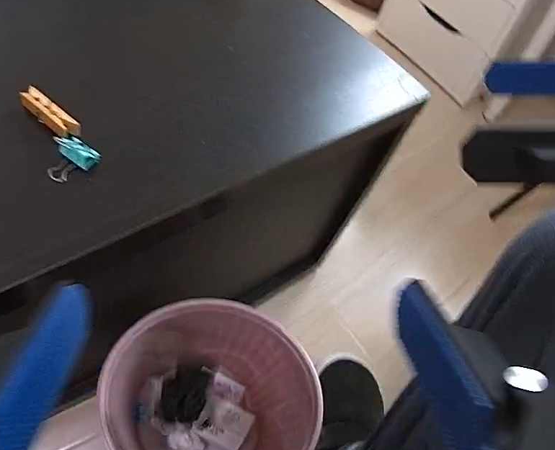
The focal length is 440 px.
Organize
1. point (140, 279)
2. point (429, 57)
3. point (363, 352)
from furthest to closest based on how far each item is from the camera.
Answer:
point (429, 57)
point (363, 352)
point (140, 279)

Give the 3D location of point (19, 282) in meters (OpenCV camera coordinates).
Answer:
(-0.147, 0.037, 0.225)

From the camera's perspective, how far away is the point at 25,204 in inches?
9.88

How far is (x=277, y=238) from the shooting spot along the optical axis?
0.506m

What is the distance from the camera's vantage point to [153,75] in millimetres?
340

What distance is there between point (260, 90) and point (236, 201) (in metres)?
0.106

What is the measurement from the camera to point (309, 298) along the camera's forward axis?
69.8cm

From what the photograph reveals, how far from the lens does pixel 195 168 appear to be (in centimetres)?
29.9

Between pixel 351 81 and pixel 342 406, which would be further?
pixel 342 406

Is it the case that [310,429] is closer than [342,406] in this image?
Yes

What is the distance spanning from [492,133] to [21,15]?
429 mm

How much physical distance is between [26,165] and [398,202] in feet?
2.341

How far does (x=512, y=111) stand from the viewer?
1.157m

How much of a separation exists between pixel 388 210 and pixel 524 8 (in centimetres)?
59.2

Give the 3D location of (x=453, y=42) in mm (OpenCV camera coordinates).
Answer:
(470, -461, 1022)

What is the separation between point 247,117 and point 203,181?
74mm

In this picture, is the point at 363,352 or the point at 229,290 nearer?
the point at 229,290

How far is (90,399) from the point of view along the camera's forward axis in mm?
535

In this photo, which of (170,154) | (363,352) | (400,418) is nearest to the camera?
(170,154)

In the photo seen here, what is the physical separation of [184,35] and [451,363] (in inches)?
14.81

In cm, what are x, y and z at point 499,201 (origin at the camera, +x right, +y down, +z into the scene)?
(51.3, -4.2, 93.3)

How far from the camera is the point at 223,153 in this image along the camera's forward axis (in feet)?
1.022

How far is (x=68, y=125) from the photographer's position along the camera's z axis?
28.3cm
